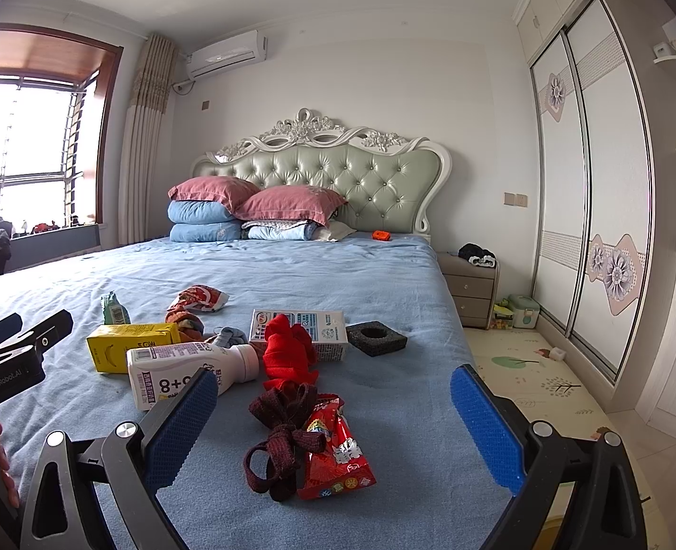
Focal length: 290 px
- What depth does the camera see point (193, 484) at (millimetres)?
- Close to 141mm.
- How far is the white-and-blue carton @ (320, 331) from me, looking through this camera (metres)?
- About 0.33m from the camera.
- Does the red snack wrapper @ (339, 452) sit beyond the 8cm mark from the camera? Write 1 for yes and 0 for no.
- 1
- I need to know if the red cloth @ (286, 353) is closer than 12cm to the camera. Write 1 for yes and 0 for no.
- 0
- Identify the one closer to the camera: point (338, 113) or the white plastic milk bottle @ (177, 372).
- The white plastic milk bottle @ (177, 372) is nearer.
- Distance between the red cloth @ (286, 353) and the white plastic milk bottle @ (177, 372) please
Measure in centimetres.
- Around 11cm.
